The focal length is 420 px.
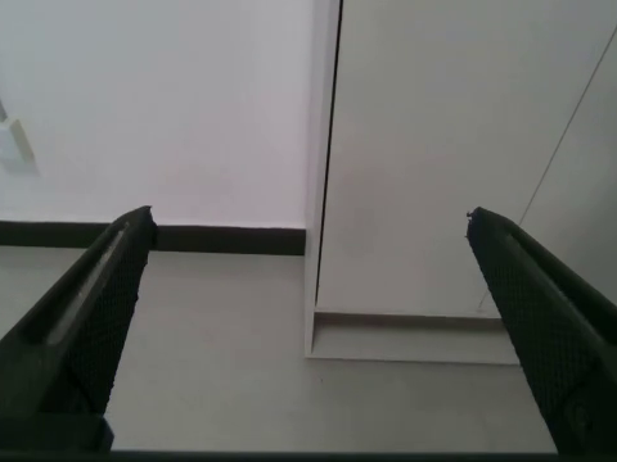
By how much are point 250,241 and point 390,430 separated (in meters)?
0.393

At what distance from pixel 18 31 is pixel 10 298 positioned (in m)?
0.431

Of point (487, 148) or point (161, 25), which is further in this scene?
point (161, 25)

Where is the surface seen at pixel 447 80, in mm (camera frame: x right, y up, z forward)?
(123, 135, 384)

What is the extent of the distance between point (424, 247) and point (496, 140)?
0.477 ft

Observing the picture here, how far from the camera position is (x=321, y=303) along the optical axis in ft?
1.852

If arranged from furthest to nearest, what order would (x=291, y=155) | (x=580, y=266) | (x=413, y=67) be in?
(x=291, y=155) → (x=580, y=266) → (x=413, y=67)

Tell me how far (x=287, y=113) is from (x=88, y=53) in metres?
0.300

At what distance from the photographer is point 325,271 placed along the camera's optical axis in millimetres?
525

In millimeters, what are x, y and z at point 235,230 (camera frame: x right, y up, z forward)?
(-134, 2, 764)

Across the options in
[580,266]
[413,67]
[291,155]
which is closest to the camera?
[413,67]

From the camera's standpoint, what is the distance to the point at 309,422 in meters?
0.569

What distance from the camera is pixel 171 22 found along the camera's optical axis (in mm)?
567

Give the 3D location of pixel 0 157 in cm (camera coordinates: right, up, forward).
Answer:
(-50.1, 12.0, 64.6)

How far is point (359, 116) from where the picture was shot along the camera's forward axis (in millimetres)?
399

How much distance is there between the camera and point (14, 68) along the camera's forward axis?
0.590m

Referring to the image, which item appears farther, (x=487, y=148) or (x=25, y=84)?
(x=25, y=84)

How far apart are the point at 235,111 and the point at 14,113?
349 millimetres

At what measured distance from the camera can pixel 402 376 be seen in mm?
636

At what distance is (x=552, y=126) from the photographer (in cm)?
40.9

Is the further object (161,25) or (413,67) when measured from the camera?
(161,25)

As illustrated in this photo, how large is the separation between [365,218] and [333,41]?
194mm

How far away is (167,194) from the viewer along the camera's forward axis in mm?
722
